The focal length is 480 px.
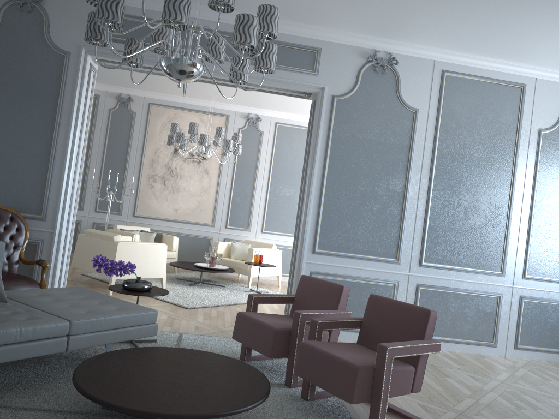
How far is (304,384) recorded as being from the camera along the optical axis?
9.05 feet

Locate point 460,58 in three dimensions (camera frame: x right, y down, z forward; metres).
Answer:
(1.69, -1.33, 4.52)

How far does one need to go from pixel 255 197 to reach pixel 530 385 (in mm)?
5058

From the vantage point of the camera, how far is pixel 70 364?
2823 millimetres

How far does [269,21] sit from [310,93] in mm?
2065

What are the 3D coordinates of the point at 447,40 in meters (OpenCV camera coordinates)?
(1.47, -1.40, 4.23)

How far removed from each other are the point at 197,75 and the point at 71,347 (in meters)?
1.53

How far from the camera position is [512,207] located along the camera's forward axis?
457cm

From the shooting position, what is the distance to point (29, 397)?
231cm

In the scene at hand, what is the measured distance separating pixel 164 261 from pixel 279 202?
9.25ft

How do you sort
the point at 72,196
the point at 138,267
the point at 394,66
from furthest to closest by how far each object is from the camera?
the point at 138,267 > the point at 394,66 > the point at 72,196

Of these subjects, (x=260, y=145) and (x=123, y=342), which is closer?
(x=123, y=342)

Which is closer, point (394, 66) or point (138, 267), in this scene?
point (394, 66)

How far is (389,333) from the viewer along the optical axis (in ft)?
9.09

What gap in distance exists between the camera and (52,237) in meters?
4.05

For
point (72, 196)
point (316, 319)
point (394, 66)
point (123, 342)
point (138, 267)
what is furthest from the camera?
point (138, 267)

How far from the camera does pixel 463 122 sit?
4527 mm

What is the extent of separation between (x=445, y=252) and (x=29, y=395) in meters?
3.51

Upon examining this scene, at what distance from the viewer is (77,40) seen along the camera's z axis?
13.5 feet

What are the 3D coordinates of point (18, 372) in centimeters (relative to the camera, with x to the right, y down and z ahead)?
(-140, 92, 261)

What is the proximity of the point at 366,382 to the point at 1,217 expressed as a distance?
307 cm

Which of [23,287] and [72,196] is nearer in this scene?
[23,287]

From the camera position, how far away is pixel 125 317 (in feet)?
8.92
